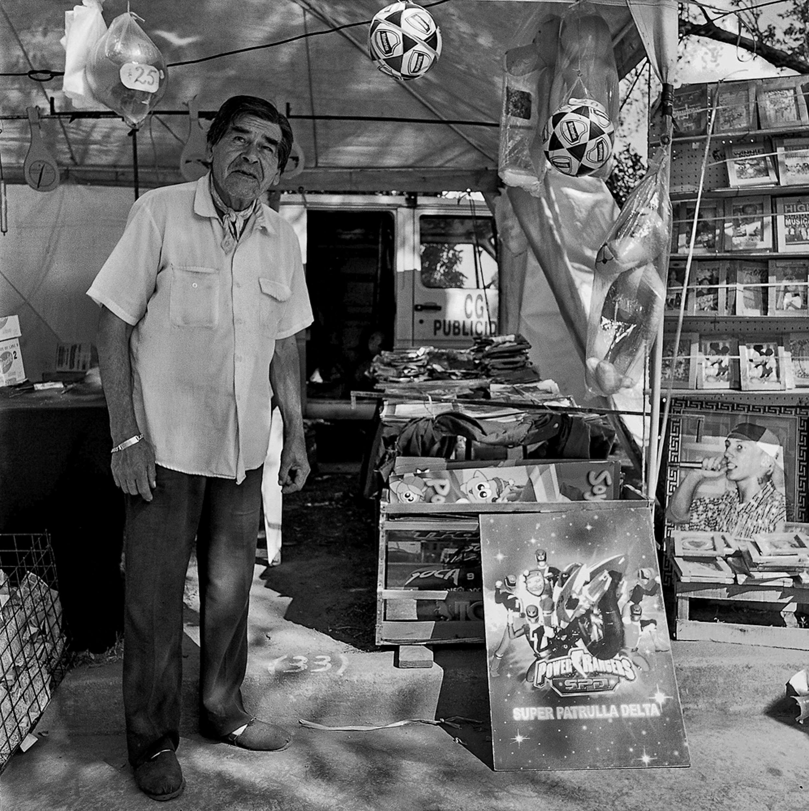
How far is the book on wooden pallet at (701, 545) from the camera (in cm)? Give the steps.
Endpoints: (673, 544), (738, 546)
Actual size ≈ 29.8 cm
Size in pixels = √((738 - 673)² + (546 - 544)²) = 65 px
Focal length ≈ 880 px
Depth = focal length · actual size / size in pixels = 880 · 29.8 / 65 = 403.4 cm
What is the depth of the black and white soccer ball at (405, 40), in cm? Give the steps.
Endpoints: (405, 1), (405, 79)
Actual size ≈ 31.1 cm
Size in pixels = 79 - 1 = 78 px
Depth = focal length · actual size / size in pixels = 880 · 31.1 / 78 = 350.9 cm
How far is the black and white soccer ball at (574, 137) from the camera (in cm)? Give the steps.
Endpoints: (578, 98), (578, 177)
Actual size ≈ 31.5 cm
Size in pixels = 177 - 98 = 79 px
Depth = focal length · actual size / size in pixels = 880 · 31.5 / 79 = 350.9 cm
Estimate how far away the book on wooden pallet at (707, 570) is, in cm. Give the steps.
Endpoints: (675, 569), (731, 571)
Actual size ≈ 24.9 cm
Size in pixels = √((731 - 675)² + (571 - 569)²) = 56 px
Depth = focal length · actual size / size in pixels = 880 · 24.9 / 56 = 391.3 cm
